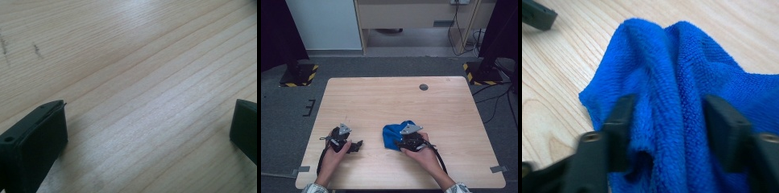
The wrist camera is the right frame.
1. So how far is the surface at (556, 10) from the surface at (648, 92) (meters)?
Approximately 0.185 m.
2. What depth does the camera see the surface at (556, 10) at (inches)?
I'd estimate 8.0 in.
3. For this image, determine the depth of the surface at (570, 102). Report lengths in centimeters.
Somewhere near 13.9 cm.
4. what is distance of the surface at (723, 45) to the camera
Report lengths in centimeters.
Somewhere near 16.8 cm.
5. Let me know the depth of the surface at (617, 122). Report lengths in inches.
2.7 in, roughly.
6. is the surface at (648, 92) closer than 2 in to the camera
no
